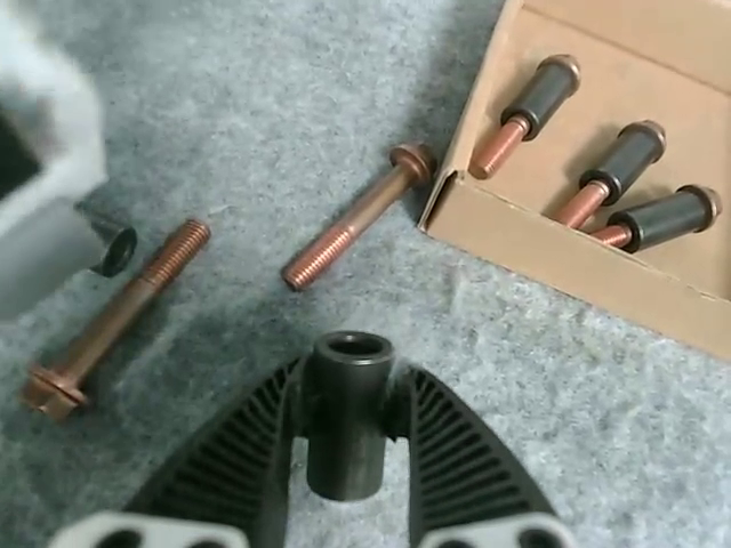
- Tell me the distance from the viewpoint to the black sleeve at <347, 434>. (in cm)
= 11.4
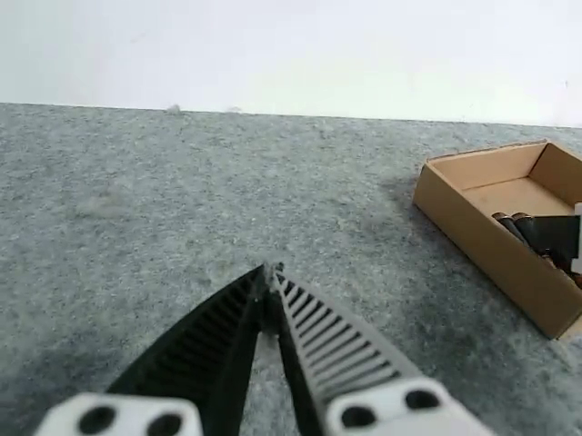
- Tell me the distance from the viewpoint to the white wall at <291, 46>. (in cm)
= 41.9
